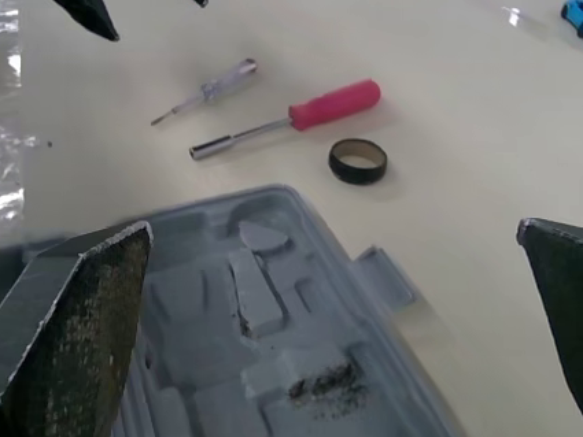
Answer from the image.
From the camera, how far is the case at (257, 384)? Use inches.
9.6 inches
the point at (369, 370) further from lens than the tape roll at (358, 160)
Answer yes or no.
no
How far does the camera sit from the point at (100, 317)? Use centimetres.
7.7 centimetres
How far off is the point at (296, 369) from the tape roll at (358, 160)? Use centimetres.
19.1 centimetres
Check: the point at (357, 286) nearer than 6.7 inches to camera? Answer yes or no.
no
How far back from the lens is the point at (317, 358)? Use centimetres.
25.3 centimetres
